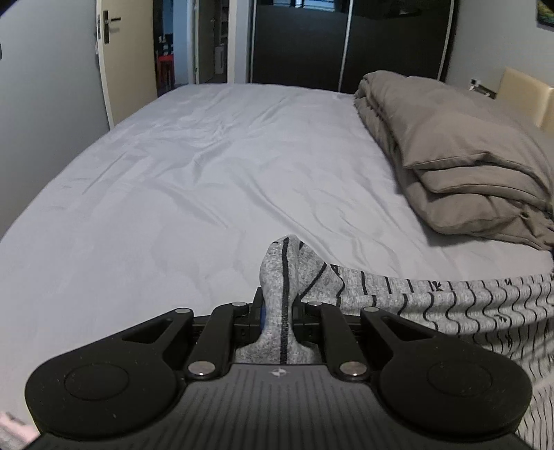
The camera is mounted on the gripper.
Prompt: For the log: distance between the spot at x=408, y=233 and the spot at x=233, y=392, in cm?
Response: approx 45.5cm

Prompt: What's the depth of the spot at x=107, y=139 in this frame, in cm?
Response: The depth is 65.8cm.

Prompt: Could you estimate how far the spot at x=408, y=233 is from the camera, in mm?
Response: It's about 431mm away.

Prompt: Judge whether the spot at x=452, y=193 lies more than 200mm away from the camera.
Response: yes

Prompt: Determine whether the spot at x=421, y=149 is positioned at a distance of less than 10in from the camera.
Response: no

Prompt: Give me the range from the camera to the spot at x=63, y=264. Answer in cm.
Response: Looks like 31.5cm.

